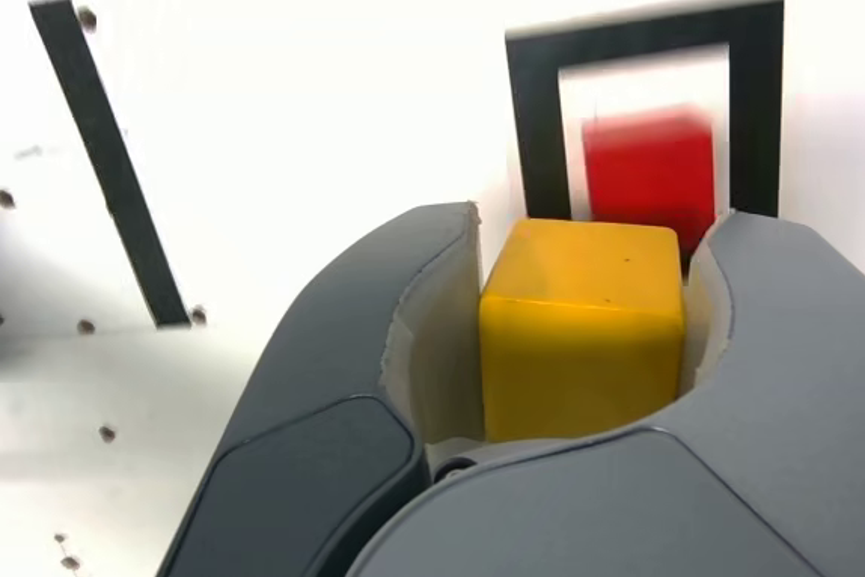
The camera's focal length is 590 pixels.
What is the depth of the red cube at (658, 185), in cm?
18.9
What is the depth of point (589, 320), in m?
0.116
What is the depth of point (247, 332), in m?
0.283
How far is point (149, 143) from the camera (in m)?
0.254
